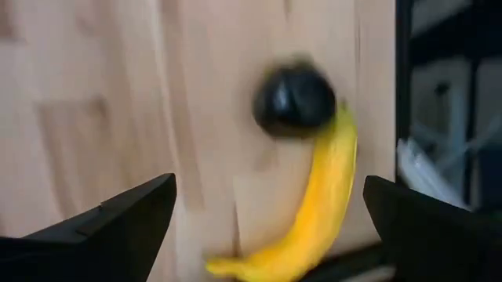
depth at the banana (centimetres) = 23.9
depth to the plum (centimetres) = 19.4
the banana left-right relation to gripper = right
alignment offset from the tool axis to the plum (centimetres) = right 2.2, up 2.0
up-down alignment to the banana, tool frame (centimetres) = down 8.7
